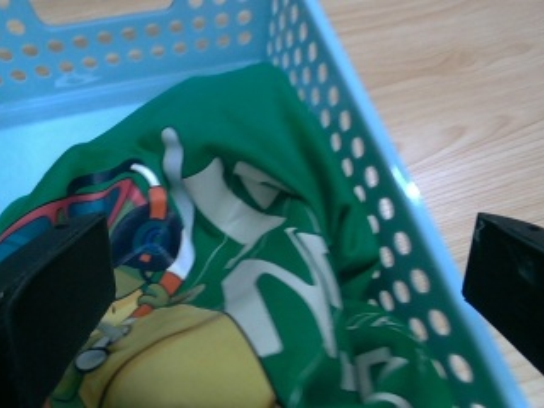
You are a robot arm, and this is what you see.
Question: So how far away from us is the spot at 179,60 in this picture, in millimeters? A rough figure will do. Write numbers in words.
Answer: two hundred fifty-one millimetres

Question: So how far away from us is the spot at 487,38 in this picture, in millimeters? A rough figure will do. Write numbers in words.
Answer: three hundred three millimetres

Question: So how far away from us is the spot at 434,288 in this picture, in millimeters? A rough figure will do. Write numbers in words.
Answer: one hundred thirty millimetres

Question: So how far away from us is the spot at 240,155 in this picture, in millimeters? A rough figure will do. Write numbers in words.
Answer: one hundred thirty-six millimetres

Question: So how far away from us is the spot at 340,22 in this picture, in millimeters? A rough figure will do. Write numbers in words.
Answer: three hundred millimetres

